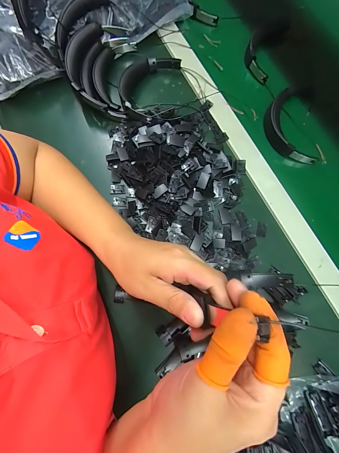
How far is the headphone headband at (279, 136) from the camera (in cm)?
40.1
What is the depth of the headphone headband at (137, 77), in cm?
39.4
